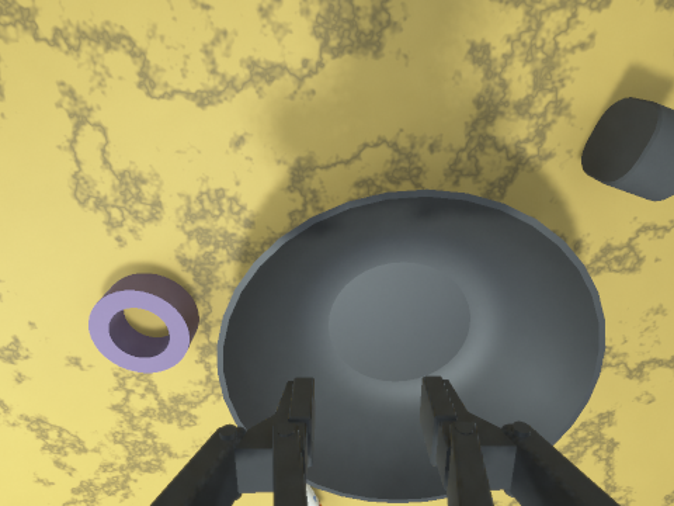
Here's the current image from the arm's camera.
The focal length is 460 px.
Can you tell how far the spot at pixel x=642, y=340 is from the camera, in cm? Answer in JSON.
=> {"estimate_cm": 26.9}
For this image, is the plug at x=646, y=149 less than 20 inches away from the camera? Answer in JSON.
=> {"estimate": true}
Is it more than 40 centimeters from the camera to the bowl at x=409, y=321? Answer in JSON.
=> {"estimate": false}
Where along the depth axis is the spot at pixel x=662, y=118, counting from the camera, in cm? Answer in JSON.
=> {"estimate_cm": 17.6}
